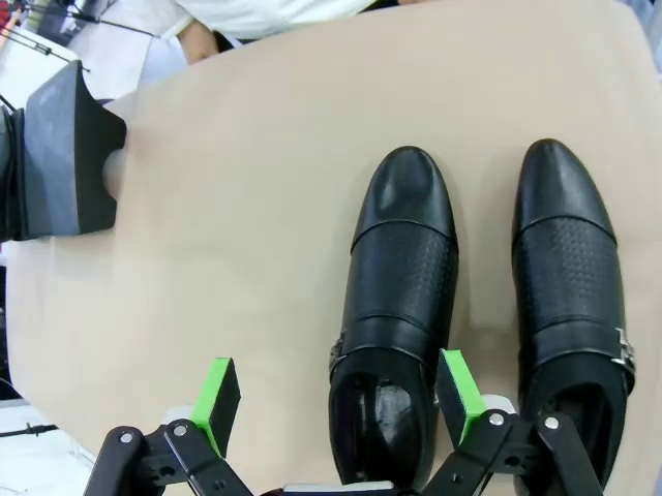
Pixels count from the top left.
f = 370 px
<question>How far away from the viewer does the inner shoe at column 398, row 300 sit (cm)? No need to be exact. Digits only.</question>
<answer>23</answer>
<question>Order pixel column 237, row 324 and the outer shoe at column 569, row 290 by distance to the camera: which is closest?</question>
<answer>outer shoe at column 569, row 290</answer>
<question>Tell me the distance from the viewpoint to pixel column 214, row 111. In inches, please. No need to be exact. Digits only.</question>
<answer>16</answer>
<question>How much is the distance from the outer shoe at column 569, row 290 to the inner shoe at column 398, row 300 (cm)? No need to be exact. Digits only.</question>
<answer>11</answer>
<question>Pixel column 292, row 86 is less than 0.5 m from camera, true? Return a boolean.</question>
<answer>True</answer>
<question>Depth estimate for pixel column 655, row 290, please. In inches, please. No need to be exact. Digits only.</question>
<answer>9</answer>
